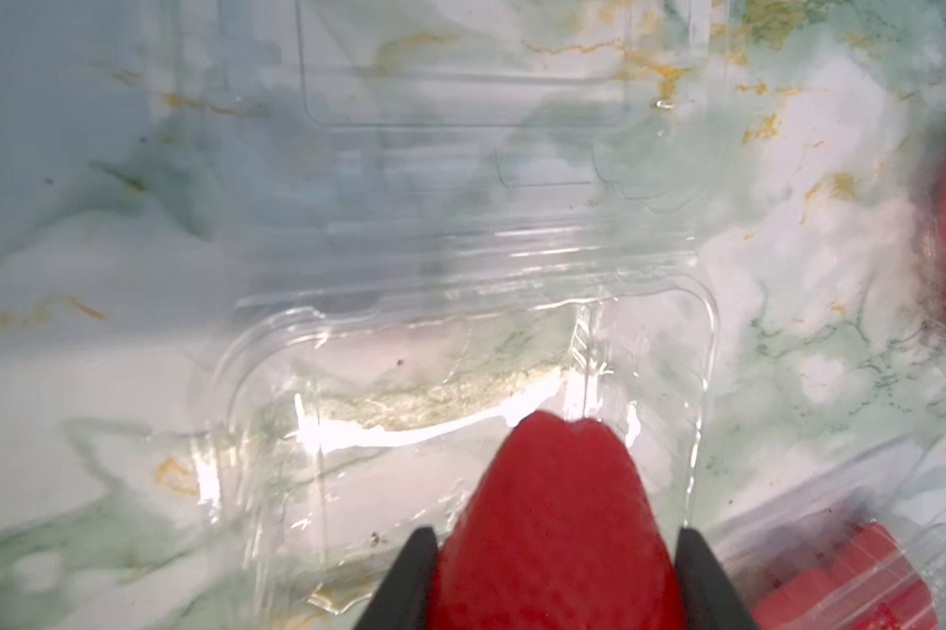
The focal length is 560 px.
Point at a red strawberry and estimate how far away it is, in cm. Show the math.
Position in the image: (555, 597)
Edges: (435, 575), (677, 585)
Size in the image = √((677 − 435)² + (585 − 575)²) = 242 px
True size ≈ 3.5 cm
Depth = focal length × true size / size in the image = 560 × 3.5 / 242 = 8.1 cm
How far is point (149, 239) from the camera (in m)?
0.108
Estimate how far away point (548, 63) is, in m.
0.129
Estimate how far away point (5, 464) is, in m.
0.109
